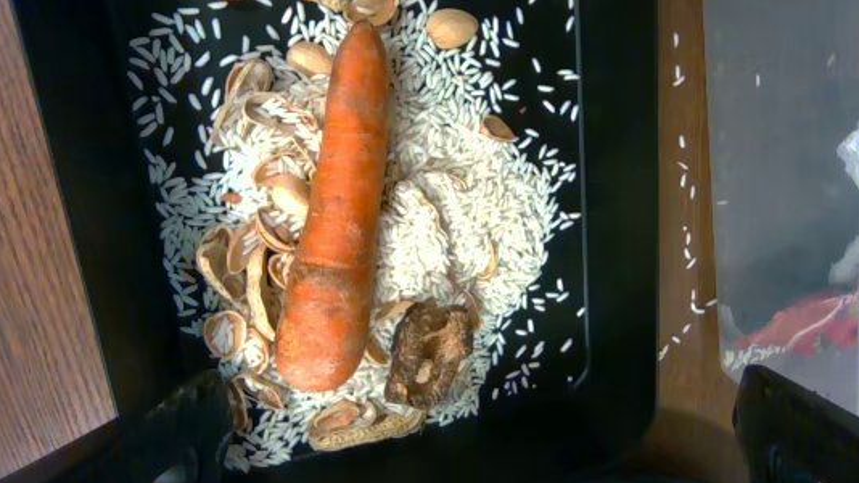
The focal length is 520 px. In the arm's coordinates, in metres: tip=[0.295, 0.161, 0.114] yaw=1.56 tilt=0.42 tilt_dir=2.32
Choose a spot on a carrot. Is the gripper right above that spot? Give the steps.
Carrot: pixel (340, 211)
Going straight down, the gripper lands at: (394, 254)
Offset right in the image ≈ -0.019 m
Offset up in the image ≈ 0.019 m
Image right, in the arm's axes = (cos(yaw), sin(yaw)) = (cos(1.56), sin(1.56)) = (0.011, 1.000)
Image up, in the arm's axes = (-sin(yaw), cos(yaw)) = (-1.000, 0.011)
Move = offset right × image right + offset up × image up = -0.019 × (0.011, 1.000) + 0.019 × (-1.000, 0.011) = (-0.019, -0.019) m
Target = tip + move = (0.295, 0.161) + (-0.019, -0.019) = (0.276, 0.142) m
Length of the move = √((-0.019)² + (-0.019)²) = 0.027 m
Lined up (within 0.02 m)? 0.027 ≥ 0.02, so no
